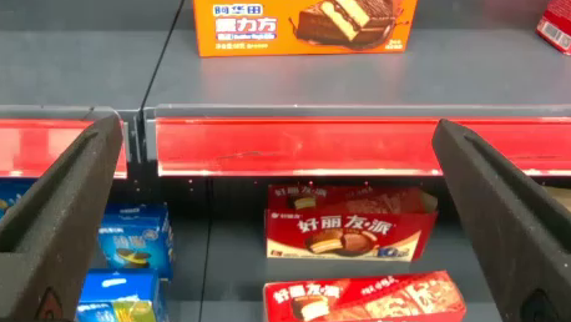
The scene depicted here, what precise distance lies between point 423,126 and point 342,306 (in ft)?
0.872

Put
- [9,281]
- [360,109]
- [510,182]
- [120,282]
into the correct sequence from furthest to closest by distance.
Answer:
[120,282], [360,109], [510,182], [9,281]

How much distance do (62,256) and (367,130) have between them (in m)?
0.232

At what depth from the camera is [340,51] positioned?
13.36 inches

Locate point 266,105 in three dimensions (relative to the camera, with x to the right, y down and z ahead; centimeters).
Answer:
(-1.4, -3.8, 27.9)

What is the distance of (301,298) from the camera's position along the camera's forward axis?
0.478 m

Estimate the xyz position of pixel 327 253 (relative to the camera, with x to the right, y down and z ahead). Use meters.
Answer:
(0.059, 0.134, 0.605)

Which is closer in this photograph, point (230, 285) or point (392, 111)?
point (392, 111)

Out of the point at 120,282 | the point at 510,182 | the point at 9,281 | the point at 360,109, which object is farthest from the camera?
the point at 120,282

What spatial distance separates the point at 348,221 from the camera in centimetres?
56.7

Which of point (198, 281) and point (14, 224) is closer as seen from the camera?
point (14, 224)

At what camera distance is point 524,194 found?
98 millimetres

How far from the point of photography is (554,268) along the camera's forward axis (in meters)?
0.080

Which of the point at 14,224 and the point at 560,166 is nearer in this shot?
the point at 14,224

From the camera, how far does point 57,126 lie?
10.55 inches

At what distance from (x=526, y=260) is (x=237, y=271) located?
0.528 m

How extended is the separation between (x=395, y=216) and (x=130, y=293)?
13.74 inches

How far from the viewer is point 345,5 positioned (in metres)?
0.316

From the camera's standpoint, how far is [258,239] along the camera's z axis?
61.5 centimetres

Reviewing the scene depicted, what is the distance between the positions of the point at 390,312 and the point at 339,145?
0.882 feet

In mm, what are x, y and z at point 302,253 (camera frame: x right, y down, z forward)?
(23, 134, 602)

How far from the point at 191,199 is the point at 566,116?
0.499 metres

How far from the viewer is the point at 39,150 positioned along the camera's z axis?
0.272 m
